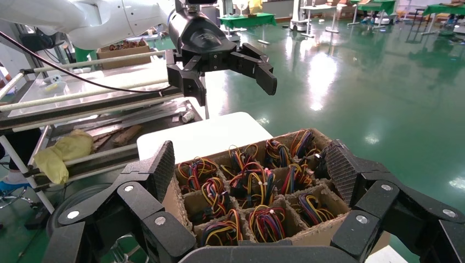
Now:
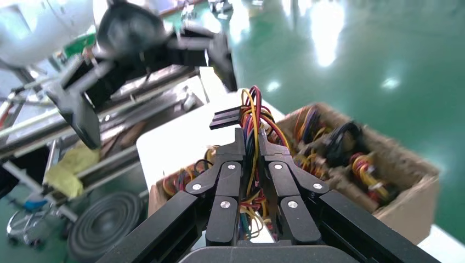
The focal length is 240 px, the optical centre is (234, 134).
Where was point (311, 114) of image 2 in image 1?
[307, 135]
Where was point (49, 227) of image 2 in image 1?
[14, 214]
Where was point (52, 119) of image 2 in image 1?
[59, 104]
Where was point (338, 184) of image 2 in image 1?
[322, 191]
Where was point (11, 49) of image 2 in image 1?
[81, 32]
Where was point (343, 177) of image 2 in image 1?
[326, 186]
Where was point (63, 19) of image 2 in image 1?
[129, 20]
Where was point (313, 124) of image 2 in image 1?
[307, 144]
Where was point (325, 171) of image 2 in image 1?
[313, 180]
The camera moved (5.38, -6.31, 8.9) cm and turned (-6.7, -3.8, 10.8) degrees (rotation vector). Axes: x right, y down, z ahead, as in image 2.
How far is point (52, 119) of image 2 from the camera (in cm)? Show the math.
Same point in image 1: (59, 104)
Lens distortion: small
Corrected for the turn = (59, 104) rotated by (6.7, 3.8, -10.8) degrees = (75, 108)
Parallax in x = 75 - 52 = 23 px
Pixels from centre = 75 - 234 = -159 px
Depth = (focal length * move right - pixels from centre * move ahead) / parallax = (240 * 5.38 - (-159) * 8.9) / 23 = (1291.2 - (-1415.1)) / 23 = 2706.3 / 23 = 117.7 cm
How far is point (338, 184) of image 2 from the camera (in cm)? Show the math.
Same point in image 1: (322, 191)
Lens distortion: small
Corrected for the turn = (322, 191) rotated by (6.7, 3.8, -10.8) degrees = (345, 144)
Parallax in y = 144 - 184 = -40 px
Pixels from centre = 144 - 134 = 10 px
Depth = (focal length * move down - pixels from centre * move ahead) / parallax = (240 * (-6.31) - 10 * 8.9) / (-40) = (-1514.4 - 89) / (-40) = -1603.4 / (-40) = 40.1 cm
